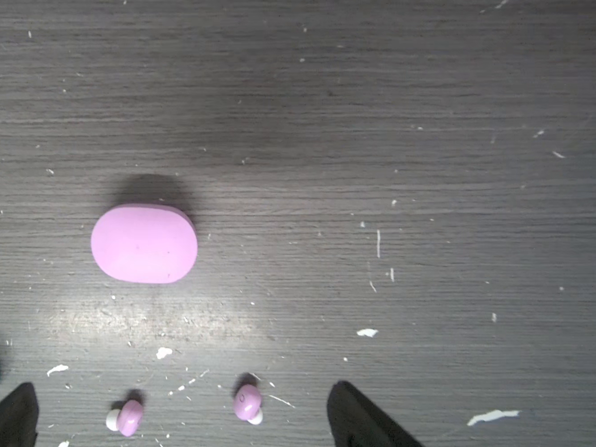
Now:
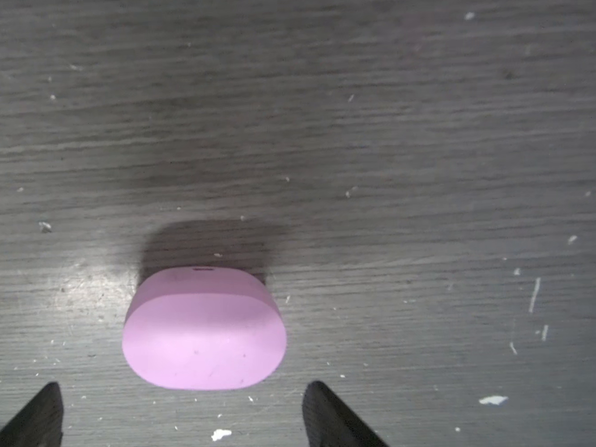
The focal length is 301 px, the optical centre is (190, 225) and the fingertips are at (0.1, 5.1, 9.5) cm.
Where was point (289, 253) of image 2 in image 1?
[208, 201]
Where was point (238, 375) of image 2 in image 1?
[166, 270]
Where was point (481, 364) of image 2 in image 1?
[352, 299]
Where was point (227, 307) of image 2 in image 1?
[158, 216]
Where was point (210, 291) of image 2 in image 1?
[148, 207]
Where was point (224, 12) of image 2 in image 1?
[165, 50]
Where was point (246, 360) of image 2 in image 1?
[170, 256]
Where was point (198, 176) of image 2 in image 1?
[149, 144]
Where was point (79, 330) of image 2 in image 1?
[64, 252]
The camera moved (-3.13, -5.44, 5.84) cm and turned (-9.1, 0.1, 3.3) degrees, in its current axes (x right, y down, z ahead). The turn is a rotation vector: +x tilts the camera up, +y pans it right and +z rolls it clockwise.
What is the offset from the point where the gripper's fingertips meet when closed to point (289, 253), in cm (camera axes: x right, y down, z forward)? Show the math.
Match in image 1: (208, 201)
Lens distortion: small
Without the rotation = (208, 201) rotated by (9.1, -0.1, -3.3) degrees = (205, 151)
Disparity in y = 151 - 253 = -102 px
Pixels from centre = 151 - 225 = -74 px
Depth = (focal length · move down - pixels from centre · move ahead) / disparity = (301 · (-5.44) - (-74) · 5.84) / (-102) = (-1637.44 - (-432.16)) / (-102) = -1205.28 / (-102) = 11.8 cm
Right of the camera = (x - centre x) · depth / focal length = (289 - 190) · 11.8 / 301 = 3.9 cm
Down from the camera = (y - centre y) · depth / focal length = (253 - 225) · 11.8 / 301 = 1.1 cm
From the fingertips = (right, down, depth) - fingertips = (3.9, 1.1, 11.8) - (0.1, 5.1, 9.5) = (3.8, -4.0, 2.3) cm
Would the fingertips close on that exact spot? no
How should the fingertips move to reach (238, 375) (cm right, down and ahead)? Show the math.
Match in image 1: (166, 270)
Lens distortion: small
Without the rotation = (166, 270) rotated by (9.1, -0.1, -3.3) degrees = (167, 223)
Disparity in y = 223 - 375 = -152 px
Pixels from centre = 223 - 225 = -2 px
Depth = (focal length · move down - pixels from centre · move ahead) / disparity = (301 · (-5.44) - (-2) · 5.84) / (-152) = (-1637.44 - (-11.68)) / (-152) = -1625.76 / (-152) = 10.7 cm
Right of the camera ≈ 1.7 cm
Down from the camera ≈ 5.0 cm
From the fingertips = (right, down, depth) - fingertips = (1.7, 5.0, 10.7) - (0.1, 5.1, 9.5) = (1.6, -0.1, 1.2) cm
Would the fingertips close on that exact spot? maybe
